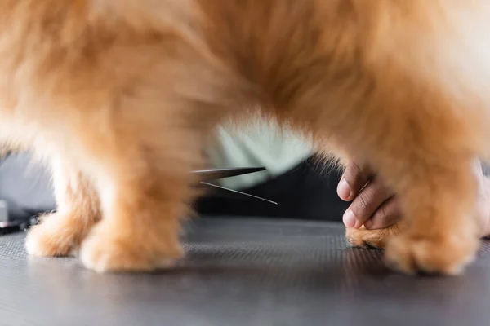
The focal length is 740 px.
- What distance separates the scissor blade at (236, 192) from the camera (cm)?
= 55.9
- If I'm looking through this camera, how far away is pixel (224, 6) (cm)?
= 37.7
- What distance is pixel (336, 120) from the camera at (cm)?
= 39.1
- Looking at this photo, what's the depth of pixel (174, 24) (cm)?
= 37.0
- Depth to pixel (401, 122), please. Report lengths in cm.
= 37.6
